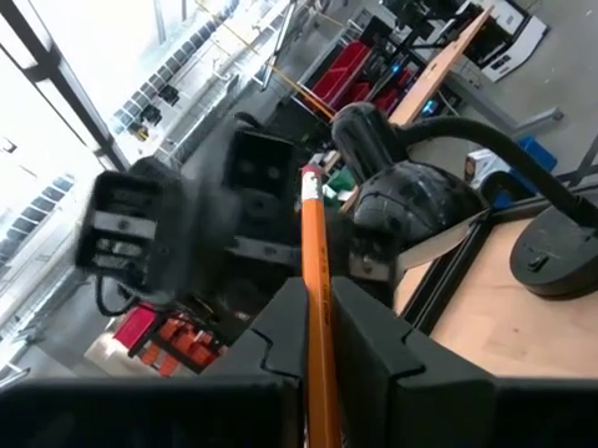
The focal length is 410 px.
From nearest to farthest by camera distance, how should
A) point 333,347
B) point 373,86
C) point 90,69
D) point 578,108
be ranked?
point 333,347, point 578,108, point 90,69, point 373,86

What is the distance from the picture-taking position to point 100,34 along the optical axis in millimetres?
3149

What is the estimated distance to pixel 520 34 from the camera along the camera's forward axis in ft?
12.06

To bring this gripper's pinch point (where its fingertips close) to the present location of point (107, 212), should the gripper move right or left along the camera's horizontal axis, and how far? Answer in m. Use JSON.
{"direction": "left", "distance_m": 0.108}

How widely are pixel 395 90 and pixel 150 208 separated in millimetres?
4991

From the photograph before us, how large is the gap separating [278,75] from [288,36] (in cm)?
48.8

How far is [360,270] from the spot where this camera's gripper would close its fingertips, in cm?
15.0

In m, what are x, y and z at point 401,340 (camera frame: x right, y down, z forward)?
(0.018, 0.020, 0.070)

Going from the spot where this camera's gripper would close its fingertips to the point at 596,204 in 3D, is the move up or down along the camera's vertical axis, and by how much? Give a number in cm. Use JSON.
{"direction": "up", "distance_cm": 3.9}

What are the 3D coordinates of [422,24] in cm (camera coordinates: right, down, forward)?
(123.0, -199.4, 408.9)

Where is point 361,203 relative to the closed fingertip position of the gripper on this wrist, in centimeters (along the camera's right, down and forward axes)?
(5.4, -3.8, 27.2)

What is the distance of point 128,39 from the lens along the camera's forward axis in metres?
3.47

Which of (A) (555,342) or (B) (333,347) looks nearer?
(B) (333,347)

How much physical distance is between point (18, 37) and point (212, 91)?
302.6cm

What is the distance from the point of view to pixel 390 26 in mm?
4474

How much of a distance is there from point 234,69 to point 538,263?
466.4 cm

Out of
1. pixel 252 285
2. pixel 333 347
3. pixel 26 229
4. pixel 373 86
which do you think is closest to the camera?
pixel 333 347

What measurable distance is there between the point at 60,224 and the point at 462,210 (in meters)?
4.12

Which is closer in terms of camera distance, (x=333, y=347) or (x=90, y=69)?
(x=333, y=347)

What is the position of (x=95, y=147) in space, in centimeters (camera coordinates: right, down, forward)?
(-144.4, -54.3, 277.1)

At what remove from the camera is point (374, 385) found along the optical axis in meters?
0.07

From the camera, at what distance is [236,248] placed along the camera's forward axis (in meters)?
0.23

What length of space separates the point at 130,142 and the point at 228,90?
1270 millimetres

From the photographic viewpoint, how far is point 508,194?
2.158 ft

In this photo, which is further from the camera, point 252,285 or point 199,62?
point 199,62

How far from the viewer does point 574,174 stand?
6.831 feet

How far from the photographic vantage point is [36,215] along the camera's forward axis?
3570 mm
